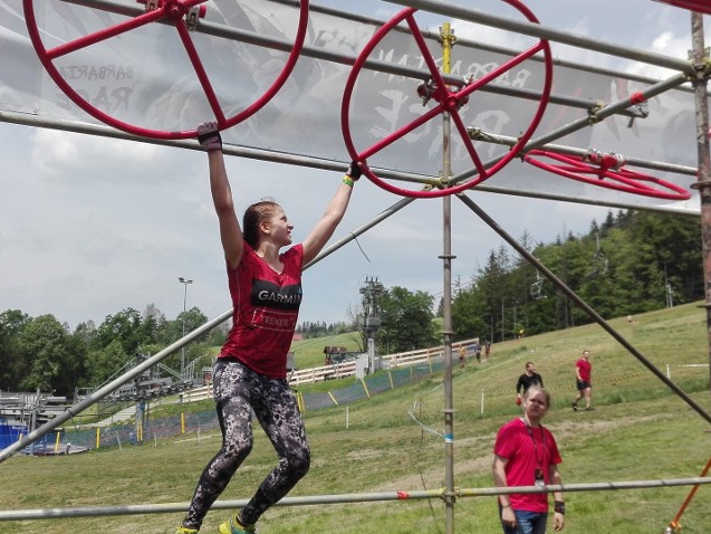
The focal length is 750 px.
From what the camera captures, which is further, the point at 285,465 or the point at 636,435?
the point at 636,435

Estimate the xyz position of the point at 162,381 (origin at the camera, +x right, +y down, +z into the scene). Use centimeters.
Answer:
(-989, 586, 3872)

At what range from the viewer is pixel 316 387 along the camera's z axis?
37.5 meters

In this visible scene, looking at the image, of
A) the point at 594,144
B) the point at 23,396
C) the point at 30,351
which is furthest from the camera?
the point at 30,351

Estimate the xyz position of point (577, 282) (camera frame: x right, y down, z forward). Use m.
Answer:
(22.57, 1.53, 76.48)

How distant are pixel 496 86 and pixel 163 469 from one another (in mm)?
12710

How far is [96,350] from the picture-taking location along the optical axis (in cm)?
7712

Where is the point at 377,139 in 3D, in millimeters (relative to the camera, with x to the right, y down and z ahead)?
(153, -878, 5179)

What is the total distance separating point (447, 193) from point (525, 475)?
182 cm

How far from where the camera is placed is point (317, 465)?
43.8ft

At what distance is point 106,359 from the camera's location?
71.0 meters

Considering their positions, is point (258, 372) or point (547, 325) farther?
point (547, 325)

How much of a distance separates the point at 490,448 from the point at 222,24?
32.5 ft

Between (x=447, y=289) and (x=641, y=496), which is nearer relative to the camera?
(x=447, y=289)

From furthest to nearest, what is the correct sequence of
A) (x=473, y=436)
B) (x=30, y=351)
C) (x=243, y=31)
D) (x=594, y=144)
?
(x=30, y=351), (x=473, y=436), (x=594, y=144), (x=243, y=31)

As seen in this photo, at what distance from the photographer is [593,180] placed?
5.20 m

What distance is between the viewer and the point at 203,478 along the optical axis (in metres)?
2.81

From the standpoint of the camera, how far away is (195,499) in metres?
2.80

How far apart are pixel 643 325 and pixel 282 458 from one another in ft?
128

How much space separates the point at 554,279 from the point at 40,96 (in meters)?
3.52

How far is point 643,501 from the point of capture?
24.8ft

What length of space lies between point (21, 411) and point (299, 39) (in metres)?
35.1

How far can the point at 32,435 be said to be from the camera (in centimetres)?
364
